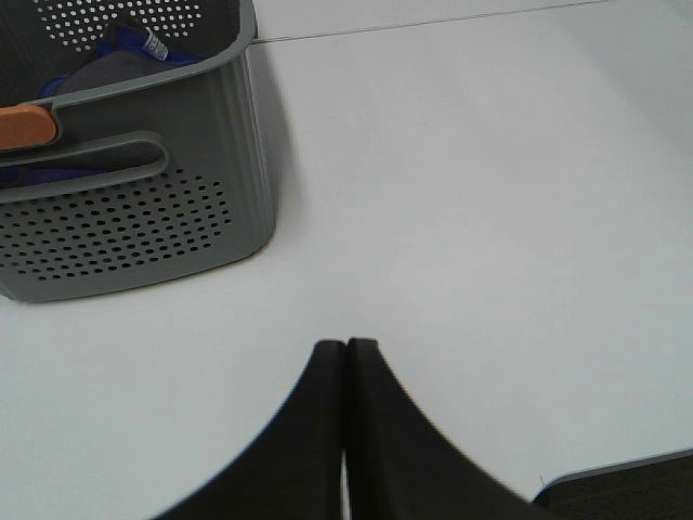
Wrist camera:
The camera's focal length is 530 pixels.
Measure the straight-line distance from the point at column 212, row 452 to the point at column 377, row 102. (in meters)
0.378 m

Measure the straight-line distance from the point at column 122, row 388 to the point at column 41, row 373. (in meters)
0.064 m

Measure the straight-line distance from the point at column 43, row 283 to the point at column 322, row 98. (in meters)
0.323 m

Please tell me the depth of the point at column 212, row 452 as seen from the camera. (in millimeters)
345 mm

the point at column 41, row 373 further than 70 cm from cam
No

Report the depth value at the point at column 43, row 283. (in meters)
0.400 m

